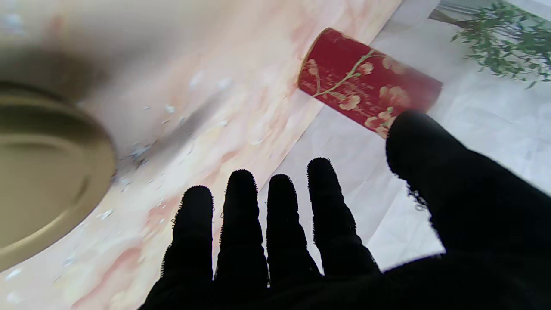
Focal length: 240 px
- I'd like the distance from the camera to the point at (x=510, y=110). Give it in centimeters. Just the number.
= 54.9
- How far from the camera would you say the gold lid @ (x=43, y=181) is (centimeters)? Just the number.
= 10.4
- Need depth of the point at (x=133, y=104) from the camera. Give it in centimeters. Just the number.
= 14.7
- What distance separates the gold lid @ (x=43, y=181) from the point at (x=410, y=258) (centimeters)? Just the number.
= 49.6
